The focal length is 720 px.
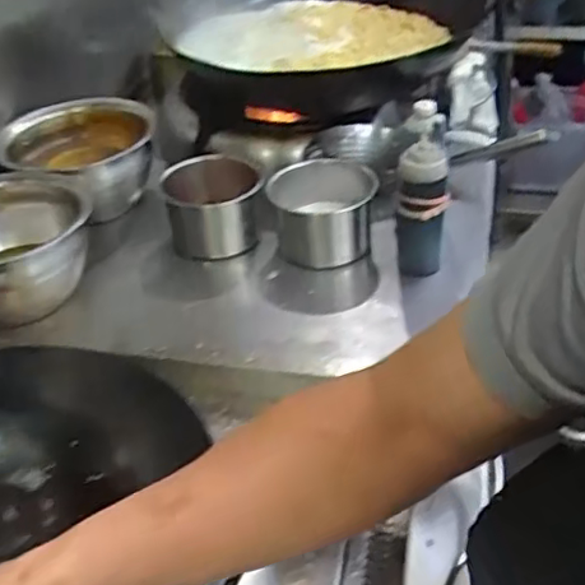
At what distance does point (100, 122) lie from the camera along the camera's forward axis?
137.3 cm

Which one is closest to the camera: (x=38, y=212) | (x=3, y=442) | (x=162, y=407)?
(x=3, y=442)

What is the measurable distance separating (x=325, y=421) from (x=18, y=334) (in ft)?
2.639

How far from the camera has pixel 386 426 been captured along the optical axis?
0.414 meters

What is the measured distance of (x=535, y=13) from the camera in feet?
6.503

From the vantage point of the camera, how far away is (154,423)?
82.8cm

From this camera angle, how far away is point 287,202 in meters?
1.190

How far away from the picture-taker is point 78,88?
200.4cm

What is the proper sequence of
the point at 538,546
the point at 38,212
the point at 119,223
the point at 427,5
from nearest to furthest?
the point at 538,546 → the point at 38,212 → the point at 119,223 → the point at 427,5

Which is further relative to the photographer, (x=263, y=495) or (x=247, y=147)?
(x=247, y=147)

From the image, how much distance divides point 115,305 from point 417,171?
0.537 meters

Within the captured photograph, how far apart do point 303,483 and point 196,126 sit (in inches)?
48.91

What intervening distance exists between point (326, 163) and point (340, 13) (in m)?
0.604

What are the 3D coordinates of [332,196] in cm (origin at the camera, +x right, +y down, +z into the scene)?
(6.7, -16.3, 123.6)

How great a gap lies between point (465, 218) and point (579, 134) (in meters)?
1.352

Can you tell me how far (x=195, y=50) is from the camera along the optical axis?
141.1 cm

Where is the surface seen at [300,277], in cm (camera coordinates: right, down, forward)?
(1.2, -2.5, 117.9)

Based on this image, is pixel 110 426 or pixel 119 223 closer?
pixel 110 426

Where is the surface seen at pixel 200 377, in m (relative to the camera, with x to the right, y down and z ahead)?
(-0.132, 0.123, 1.039)

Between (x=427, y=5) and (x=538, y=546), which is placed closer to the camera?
(x=538, y=546)

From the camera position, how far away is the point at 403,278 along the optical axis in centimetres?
114.0

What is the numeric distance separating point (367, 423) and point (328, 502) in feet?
0.163

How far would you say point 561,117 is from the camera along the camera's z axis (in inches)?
92.03
